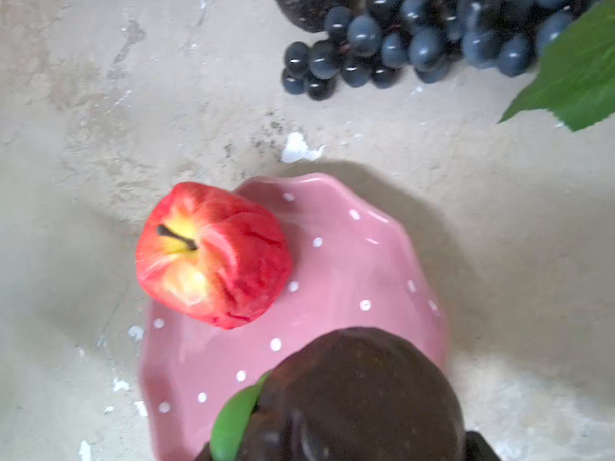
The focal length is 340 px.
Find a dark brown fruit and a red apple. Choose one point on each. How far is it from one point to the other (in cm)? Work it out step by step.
Dark brown fruit: pixel (358, 423), depth ≈ 7.2 cm
Red apple: pixel (213, 254), depth ≈ 15.4 cm
Gap in the image plane ≈ 7.0 cm
Depth gap = 15.4 − 7.2 = 8.2 cm
Distance = √(gap in the image plane² + depth gap²) = √(7.0² + 8.2²) = 10.8 cm
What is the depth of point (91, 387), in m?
0.275
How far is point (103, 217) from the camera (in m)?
0.298
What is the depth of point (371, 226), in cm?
18.6
